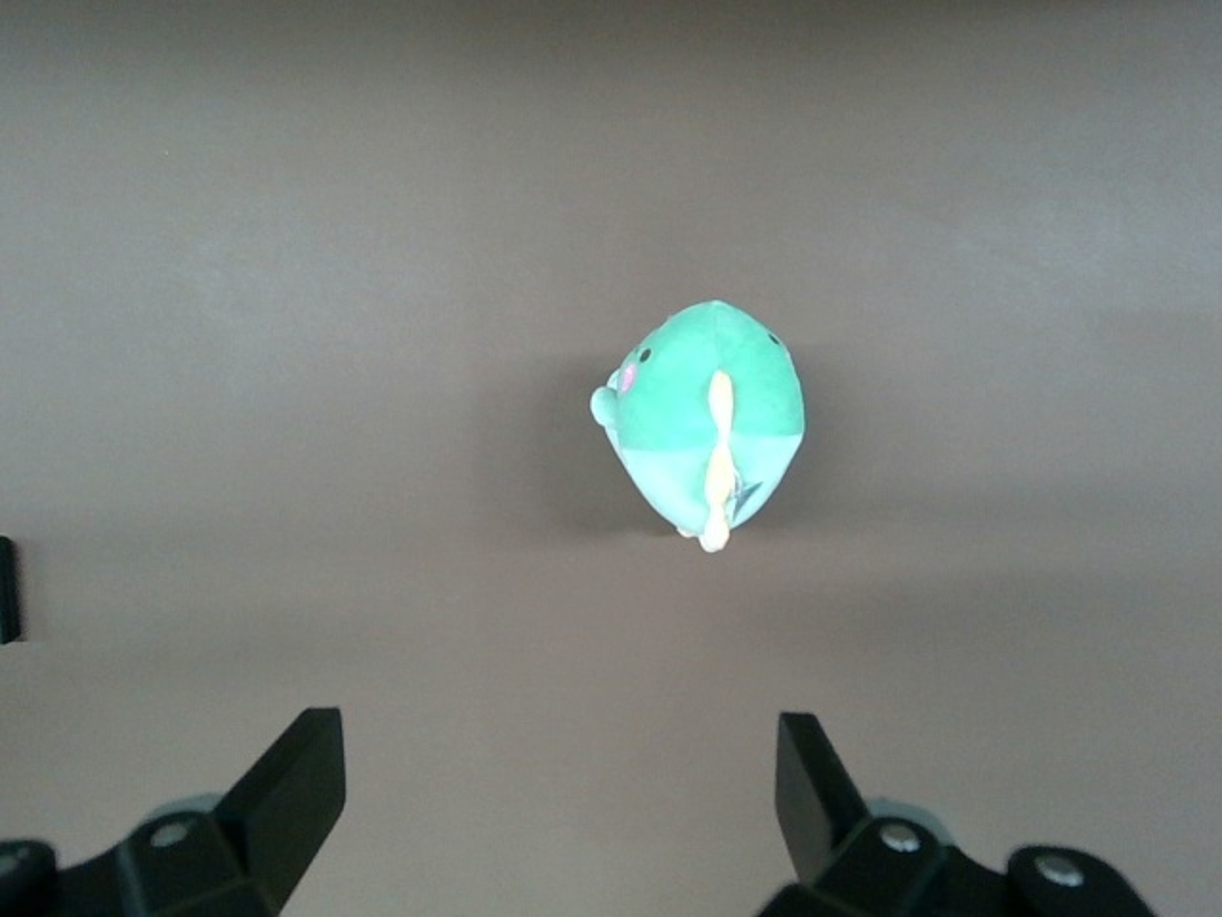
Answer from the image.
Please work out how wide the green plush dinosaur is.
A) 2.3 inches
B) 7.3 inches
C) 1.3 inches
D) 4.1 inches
D
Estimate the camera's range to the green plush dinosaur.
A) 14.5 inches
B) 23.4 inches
A
